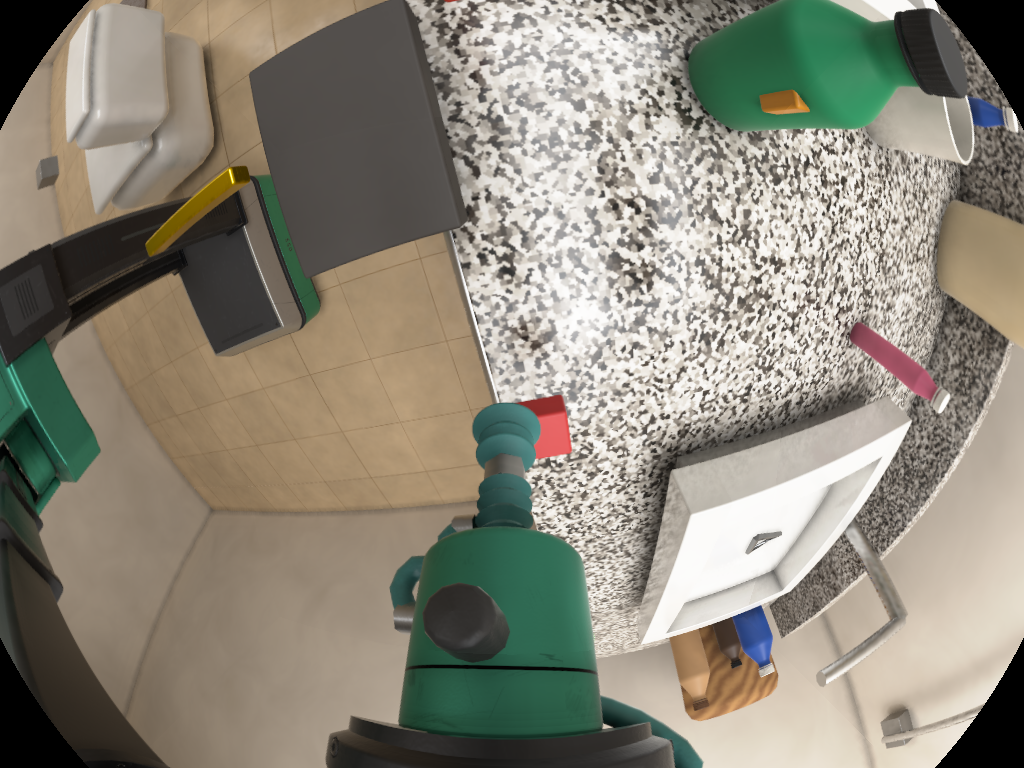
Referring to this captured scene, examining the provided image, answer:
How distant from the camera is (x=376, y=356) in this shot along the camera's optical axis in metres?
1.266

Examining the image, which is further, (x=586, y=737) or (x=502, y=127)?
(x=502, y=127)

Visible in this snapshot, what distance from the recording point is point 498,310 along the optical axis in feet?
0.725

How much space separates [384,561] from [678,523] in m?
1.642

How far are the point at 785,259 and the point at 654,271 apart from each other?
119 mm

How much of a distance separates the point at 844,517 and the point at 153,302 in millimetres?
2481

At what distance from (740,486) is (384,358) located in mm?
1258

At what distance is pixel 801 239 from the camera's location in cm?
18.4

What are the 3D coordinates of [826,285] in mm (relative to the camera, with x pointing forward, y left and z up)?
(202, -274, 86)

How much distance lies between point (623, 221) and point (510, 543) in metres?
0.195

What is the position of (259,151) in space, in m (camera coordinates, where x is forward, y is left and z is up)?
(0.794, 0.903, 0.832)

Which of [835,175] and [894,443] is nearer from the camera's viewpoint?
[835,175]

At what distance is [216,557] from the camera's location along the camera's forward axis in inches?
60.83

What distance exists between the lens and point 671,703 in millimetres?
714

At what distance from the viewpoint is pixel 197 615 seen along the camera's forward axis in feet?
3.734

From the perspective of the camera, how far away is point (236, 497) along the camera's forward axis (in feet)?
6.002

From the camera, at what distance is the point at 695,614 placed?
17.43 inches

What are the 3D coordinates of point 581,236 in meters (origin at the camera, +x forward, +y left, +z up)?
(0.195, -0.043, 0.090)

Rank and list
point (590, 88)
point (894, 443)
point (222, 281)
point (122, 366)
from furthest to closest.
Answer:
point (122, 366), point (222, 281), point (894, 443), point (590, 88)

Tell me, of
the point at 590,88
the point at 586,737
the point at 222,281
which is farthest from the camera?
the point at 222,281

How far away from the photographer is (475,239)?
7.69 inches

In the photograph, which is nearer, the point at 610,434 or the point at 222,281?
the point at 610,434

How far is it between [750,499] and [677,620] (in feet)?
1.299
